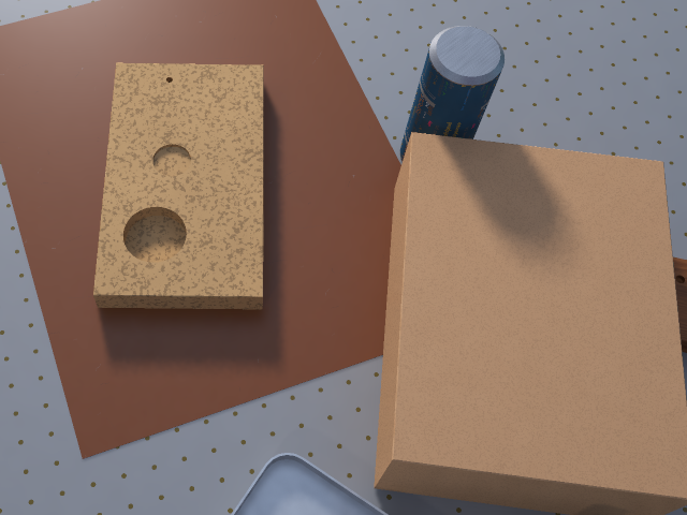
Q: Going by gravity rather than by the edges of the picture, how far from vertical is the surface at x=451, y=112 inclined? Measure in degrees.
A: 0
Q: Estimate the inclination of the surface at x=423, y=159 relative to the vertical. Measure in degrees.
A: 90
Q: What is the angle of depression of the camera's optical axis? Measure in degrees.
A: 62
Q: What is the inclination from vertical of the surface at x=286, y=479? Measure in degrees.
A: 90
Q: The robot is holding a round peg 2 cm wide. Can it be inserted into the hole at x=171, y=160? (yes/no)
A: Yes.
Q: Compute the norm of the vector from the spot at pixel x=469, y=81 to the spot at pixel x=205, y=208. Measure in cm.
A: 22
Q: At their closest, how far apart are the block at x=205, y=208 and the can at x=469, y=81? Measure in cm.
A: 11
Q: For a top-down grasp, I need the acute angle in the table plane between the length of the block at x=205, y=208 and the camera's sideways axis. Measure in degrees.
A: 88
